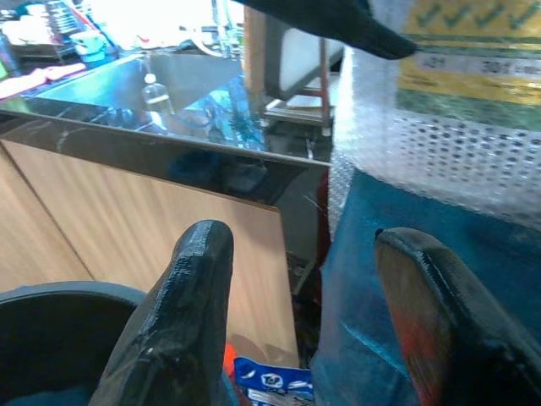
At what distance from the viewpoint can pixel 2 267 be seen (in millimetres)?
1151

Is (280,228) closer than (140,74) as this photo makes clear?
Yes

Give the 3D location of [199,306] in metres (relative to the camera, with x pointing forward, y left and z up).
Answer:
(0.063, 0.014, -0.019)

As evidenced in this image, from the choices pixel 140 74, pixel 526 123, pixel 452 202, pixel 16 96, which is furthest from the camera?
pixel 140 74

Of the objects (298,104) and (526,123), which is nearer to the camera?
(526,123)

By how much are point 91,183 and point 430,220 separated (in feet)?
2.826

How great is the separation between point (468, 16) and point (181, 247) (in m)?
0.174

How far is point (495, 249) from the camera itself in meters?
0.235

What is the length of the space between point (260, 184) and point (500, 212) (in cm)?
37.3

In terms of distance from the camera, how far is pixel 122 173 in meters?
0.771

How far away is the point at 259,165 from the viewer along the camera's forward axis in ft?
1.703

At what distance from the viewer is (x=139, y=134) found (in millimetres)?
634

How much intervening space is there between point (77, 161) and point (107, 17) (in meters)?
0.682

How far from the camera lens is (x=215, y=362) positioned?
0.069 meters

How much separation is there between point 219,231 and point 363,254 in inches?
11.88

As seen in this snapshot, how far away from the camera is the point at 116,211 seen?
91.5 centimetres

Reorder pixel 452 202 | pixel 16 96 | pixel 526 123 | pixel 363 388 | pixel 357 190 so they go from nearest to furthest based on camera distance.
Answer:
pixel 526 123
pixel 452 202
pixel 357 190
pixel 363 388
pixel 16 96

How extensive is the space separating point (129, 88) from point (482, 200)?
1197 millimetres

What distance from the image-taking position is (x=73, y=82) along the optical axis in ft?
3.306

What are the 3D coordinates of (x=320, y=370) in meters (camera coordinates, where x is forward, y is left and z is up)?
(0.605, -0.086, -0.300)

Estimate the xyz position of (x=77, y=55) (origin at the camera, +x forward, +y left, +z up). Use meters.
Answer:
(1.234, 0.709, 0.534)

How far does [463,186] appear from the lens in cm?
22.0

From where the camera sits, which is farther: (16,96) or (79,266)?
(79,266)
